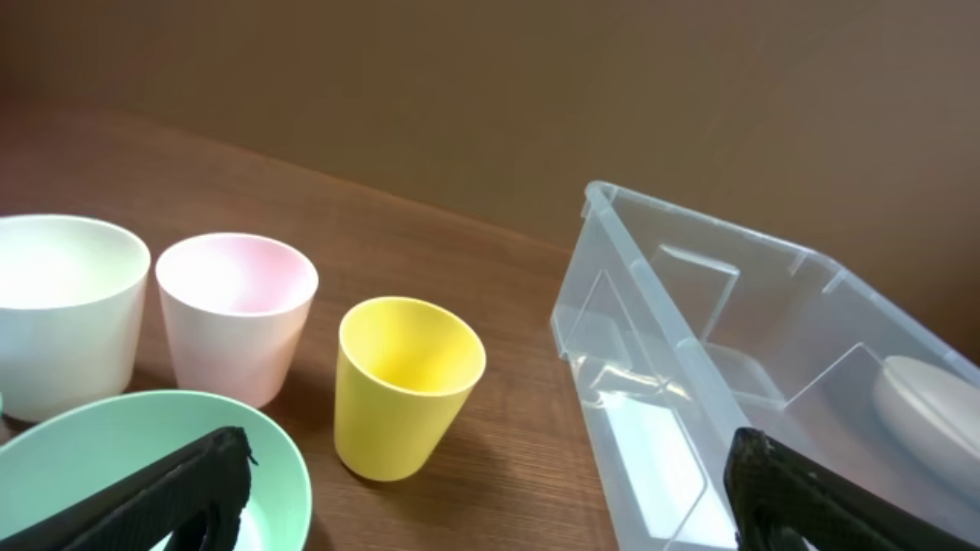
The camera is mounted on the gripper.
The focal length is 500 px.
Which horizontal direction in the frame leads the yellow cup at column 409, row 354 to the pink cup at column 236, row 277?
left
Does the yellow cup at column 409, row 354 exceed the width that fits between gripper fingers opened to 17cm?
no
